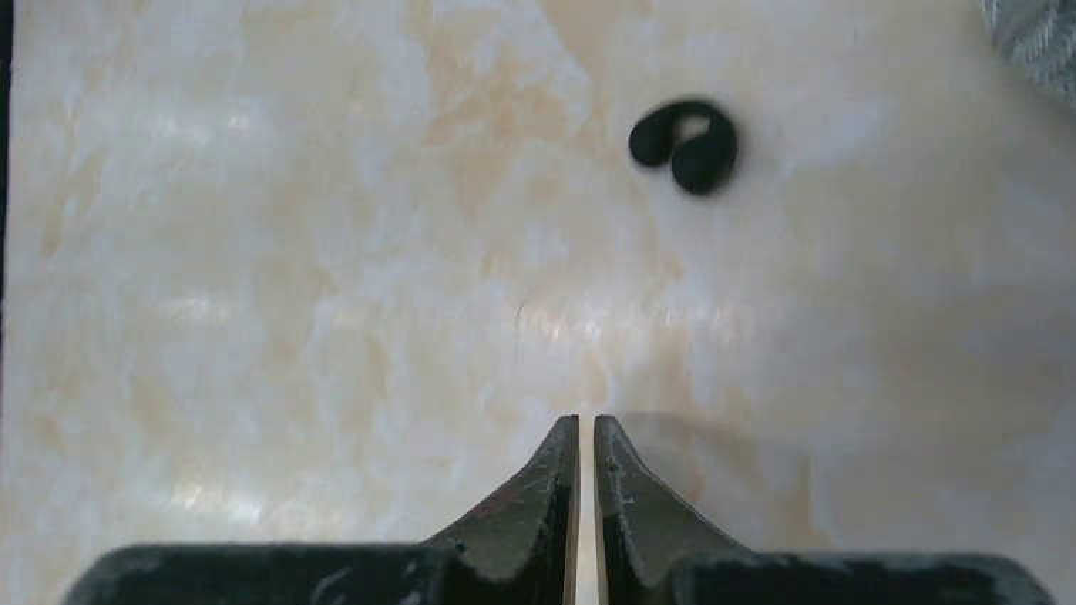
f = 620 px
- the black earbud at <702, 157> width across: 2.6 centimeters
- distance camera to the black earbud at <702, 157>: 14.9 centimeters
